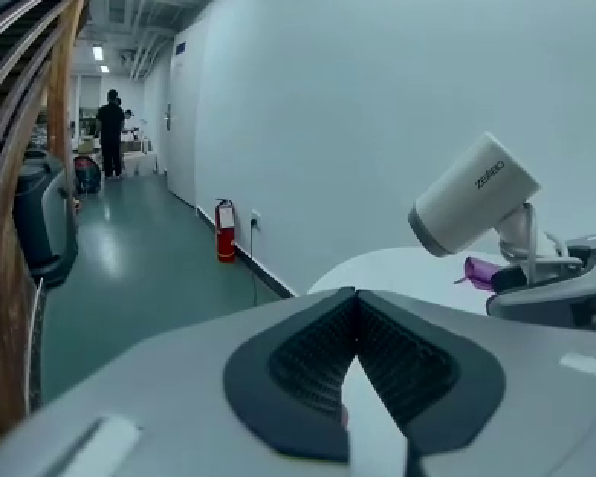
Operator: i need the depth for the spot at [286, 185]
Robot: It's about 1.22m away.
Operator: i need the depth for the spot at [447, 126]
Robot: It's about 0.53m away.
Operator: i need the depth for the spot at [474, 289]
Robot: It's about 0.39m away.
